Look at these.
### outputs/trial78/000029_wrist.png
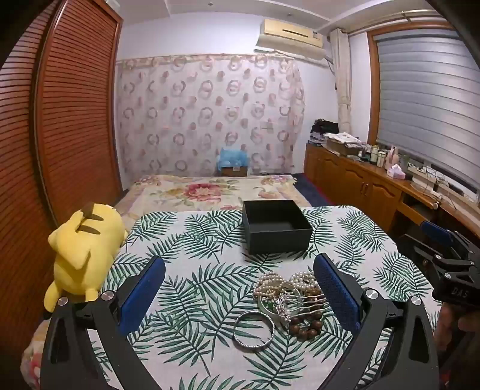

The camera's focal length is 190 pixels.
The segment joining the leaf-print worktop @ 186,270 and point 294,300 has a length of 0.20 m.
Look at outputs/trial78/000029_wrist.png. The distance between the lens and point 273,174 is 2.36 m.
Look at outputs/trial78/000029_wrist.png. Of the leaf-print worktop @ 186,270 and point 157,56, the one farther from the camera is point 157,56.
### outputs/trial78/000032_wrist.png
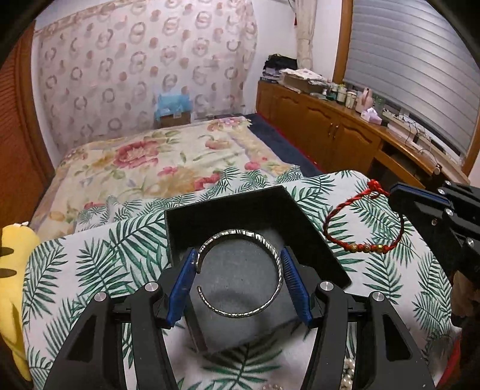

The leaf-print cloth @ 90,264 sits 0.16 m from the camera.
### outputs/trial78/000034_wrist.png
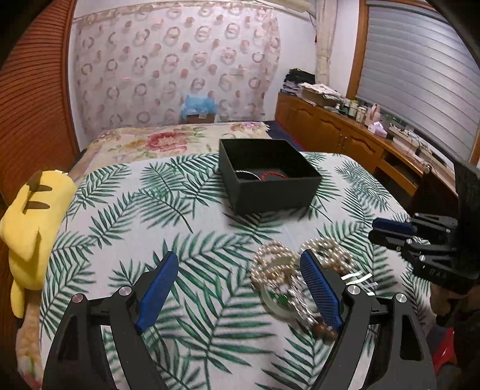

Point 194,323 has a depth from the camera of 0.14 m.
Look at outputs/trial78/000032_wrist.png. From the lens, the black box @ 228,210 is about 0.19 m away.
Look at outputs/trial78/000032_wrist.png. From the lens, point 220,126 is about 1.16 m away.
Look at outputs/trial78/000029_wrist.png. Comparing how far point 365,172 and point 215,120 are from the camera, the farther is point 215,120.
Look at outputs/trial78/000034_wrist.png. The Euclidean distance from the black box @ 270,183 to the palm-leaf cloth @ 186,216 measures 0.12 m.
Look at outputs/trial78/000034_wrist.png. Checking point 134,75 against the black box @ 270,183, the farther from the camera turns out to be point 134,75.
